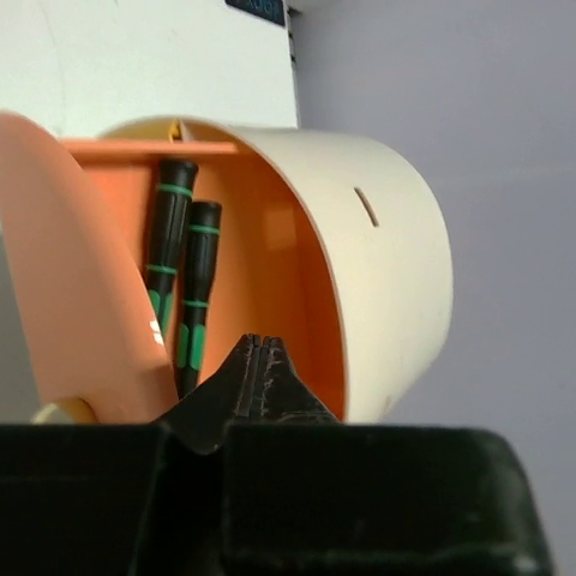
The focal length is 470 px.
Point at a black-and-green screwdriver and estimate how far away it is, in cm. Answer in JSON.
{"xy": [175, 173], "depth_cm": 20.6}
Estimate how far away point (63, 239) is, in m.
0.144
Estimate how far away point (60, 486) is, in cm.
3.1
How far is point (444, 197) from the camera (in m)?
0.576
